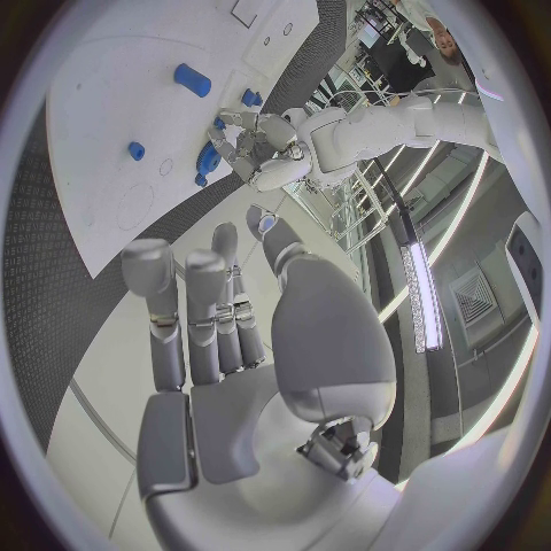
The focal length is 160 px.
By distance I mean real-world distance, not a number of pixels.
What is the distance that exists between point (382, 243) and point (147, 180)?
3.23m

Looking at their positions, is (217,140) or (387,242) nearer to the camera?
(217,140)

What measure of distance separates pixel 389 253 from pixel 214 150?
9.574 ft

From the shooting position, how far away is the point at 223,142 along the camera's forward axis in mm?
215

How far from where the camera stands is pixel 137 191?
151mm

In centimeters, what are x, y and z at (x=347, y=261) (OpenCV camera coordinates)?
(71.0, -10.1, 131.0)

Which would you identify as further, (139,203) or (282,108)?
(282,108)

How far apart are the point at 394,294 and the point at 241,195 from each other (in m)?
2.31

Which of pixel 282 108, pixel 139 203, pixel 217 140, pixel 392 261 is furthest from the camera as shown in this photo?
pixel 392 261

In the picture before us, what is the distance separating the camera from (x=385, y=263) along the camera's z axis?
7.218 ft

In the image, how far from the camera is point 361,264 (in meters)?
2.41

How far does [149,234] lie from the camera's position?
0.24 meters

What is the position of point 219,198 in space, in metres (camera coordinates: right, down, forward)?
(-0.174, -0.214, 0.495)

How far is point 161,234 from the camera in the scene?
278 mm

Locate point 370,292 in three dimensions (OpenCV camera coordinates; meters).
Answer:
(1.494, 0.206, 2.007)

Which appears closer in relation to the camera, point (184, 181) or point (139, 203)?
point (139, 203)

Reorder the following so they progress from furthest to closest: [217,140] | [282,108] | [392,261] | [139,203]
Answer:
[392,261] → [282,108] → [217,140] → [139,203]

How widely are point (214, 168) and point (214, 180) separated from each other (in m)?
0.10

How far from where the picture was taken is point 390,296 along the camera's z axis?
6.096 feet

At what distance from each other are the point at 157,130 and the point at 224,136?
0.13 m

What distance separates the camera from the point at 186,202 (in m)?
0.30

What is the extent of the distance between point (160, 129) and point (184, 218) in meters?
0.24

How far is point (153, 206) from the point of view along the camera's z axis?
0.20 metres
